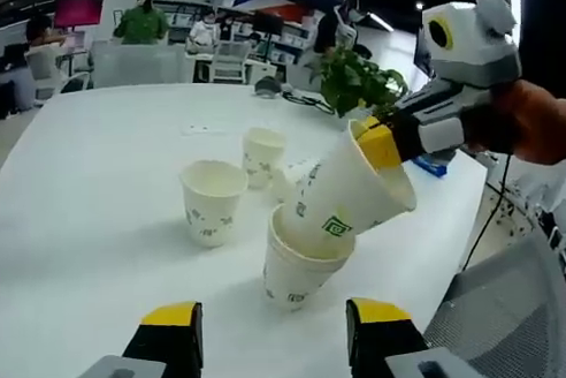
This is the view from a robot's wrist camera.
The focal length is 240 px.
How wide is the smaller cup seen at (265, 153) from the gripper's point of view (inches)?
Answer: 2.5 in
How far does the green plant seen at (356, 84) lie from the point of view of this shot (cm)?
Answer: 74.7 cm
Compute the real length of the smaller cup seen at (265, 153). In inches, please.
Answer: 4.0 in
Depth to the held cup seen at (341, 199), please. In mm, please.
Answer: 147 mm
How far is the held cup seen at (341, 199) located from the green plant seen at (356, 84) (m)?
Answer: 0.746 m
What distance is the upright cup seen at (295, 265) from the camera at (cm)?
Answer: 17.9 cm
